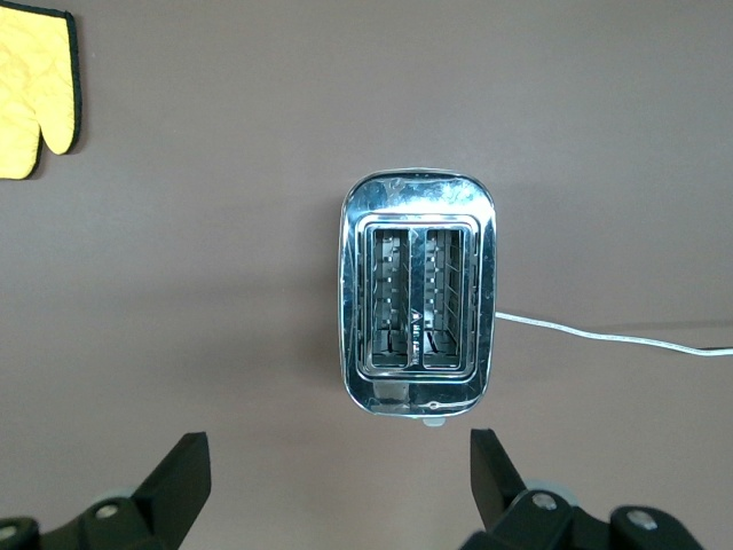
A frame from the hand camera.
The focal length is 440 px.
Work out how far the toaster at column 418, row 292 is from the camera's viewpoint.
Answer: 43.8 cm
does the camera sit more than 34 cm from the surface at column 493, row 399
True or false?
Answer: true
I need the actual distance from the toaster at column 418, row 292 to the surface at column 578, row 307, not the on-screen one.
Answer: 29.9 cm
